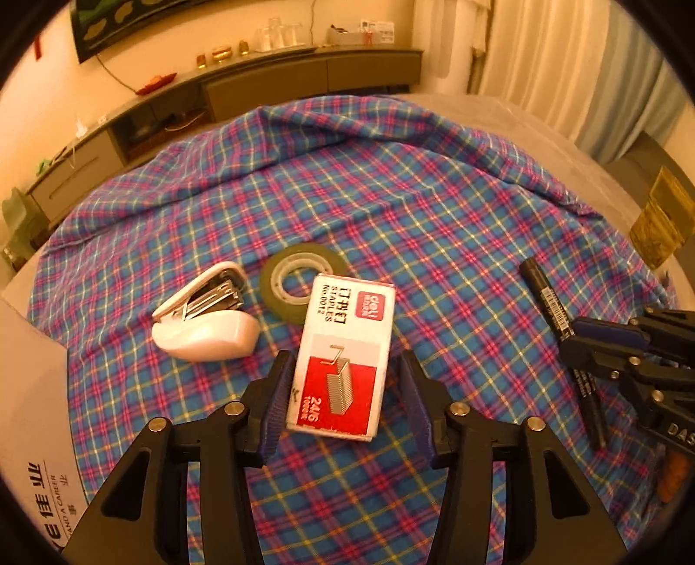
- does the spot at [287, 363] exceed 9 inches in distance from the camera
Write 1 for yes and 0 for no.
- 0
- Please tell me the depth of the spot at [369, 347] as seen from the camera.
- Looks like 4.3 inches.
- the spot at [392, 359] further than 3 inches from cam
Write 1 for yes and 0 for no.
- 1
